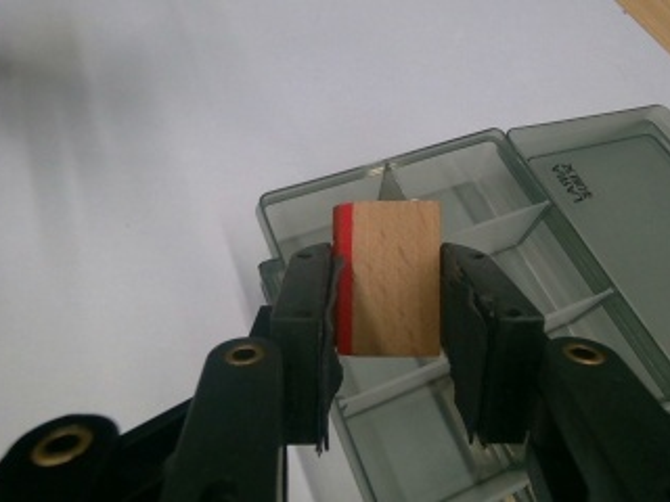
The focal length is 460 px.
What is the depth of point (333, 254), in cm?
9.5
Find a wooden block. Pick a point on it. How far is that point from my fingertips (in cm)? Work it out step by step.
Where the fingertips would meet: at (382, 277), depth ≈ 11.2 cm
Wooden block: at (386, 233), depth ≈ 9.0 cm
Ahead = object depth − fingertip depth = 9.0 − 11.2 = -2.2 cm
Right of the fingertips ≈ -0.1 cm
Down from the fingertips ≈ -1.0 cm
Straight-line distance = √(ahead² + right² + down²) = √((-2.2)² + (-0.1)² + (-1.0)²) = 2.4 cm
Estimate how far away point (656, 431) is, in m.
0.053
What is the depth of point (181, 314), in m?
0.221
